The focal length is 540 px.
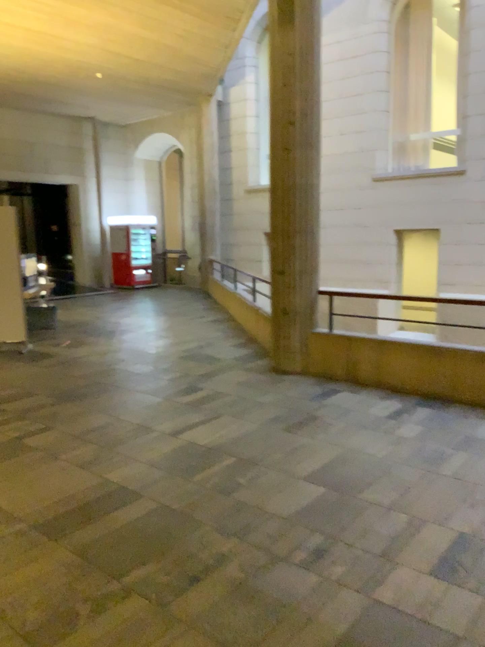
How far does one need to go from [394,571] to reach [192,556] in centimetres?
95

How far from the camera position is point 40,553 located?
2.63m

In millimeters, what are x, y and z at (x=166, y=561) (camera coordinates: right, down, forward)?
(-355, 1163, 2570)

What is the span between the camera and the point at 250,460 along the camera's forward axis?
3.70 m

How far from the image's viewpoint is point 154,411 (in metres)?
4.67

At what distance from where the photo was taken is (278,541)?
2727 mm

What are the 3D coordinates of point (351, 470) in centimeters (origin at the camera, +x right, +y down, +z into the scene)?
(71, 100, 351)

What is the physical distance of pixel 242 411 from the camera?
4.66 m

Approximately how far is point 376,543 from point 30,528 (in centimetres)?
180

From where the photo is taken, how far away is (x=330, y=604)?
2.25m

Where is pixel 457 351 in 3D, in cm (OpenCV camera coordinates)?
(195, 31, 488)

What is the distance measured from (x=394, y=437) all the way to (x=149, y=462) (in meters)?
1.81

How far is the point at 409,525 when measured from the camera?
9.32ft

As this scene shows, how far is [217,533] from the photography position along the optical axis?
2.81m

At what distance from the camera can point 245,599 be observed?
2.31 m

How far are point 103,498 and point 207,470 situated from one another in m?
0.69
